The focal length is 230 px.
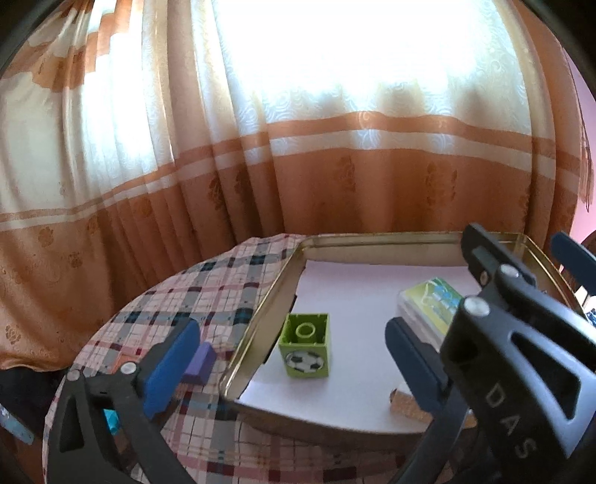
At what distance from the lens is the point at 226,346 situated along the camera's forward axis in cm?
20.5

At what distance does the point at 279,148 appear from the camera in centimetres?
39.1

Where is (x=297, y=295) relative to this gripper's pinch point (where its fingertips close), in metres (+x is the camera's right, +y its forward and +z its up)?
(0.007, 0.114, -0.009)

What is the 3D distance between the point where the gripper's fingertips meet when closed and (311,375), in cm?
6.0

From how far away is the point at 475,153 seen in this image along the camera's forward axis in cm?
30.7

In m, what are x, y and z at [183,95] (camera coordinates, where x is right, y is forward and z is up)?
(-0.246, 0.384, 0.365)

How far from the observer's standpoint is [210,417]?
140mm

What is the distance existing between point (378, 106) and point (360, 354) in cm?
36.5

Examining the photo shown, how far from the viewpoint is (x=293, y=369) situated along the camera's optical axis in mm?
152

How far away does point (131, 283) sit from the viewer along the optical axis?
100.9cm

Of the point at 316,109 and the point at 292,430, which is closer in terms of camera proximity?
the point at 292,430

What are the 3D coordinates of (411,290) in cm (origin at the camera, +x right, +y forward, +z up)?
(10.6, 18.0, -3.1)

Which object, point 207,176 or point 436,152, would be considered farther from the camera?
point 207,176

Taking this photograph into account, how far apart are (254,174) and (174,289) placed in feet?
0.954

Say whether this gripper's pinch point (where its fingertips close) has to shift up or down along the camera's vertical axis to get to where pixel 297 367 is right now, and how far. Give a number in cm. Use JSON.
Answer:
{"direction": "down", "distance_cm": 4.6}

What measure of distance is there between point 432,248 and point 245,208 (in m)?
0.430

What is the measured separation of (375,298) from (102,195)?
118.1 centimetres

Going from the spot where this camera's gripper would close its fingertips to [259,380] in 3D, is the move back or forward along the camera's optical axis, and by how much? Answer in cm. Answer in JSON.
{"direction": "forward", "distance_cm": 2.9}

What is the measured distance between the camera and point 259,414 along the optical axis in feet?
0.345

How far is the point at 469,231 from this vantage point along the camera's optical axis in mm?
85

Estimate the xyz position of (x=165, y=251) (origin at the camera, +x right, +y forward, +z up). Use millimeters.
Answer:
(-472, 766, 12)

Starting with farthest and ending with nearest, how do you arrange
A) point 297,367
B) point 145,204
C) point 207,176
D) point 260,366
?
point 145,204 > point 207,176 > point 260,366 > point 297,367

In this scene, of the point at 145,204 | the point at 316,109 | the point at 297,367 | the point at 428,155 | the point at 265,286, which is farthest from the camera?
the point at 145,204

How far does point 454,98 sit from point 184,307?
0.528 m

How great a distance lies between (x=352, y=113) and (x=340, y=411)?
39.6 centimetres

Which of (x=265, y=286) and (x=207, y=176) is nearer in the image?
(x=265, y=286)

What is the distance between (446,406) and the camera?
0.047 m
